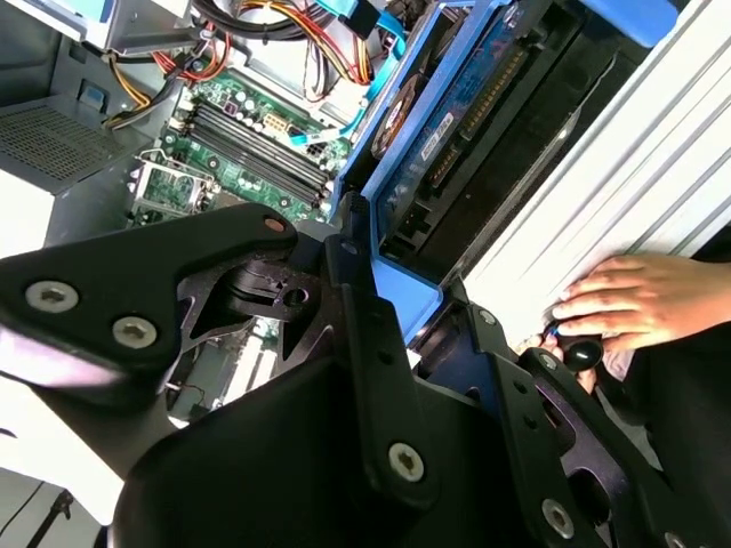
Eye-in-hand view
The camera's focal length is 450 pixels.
Prompt: What is the depth value of the disk seen at 457,125?
(A) 177 millimetres
(B) 256 millimetres
(C) 85 millimetres
(D) 123 millimetres
Response: D

Prompt: distance from camera to the spot at 361,240?
(A) 129 millimetres
(B) 65 millimetres
Response: A

Prompt: How far from the camera would you say the spot at 187,271 is?
(A) 54 millimetres
(B) 127 millimetres
(C) 83 millimetres
Response: C

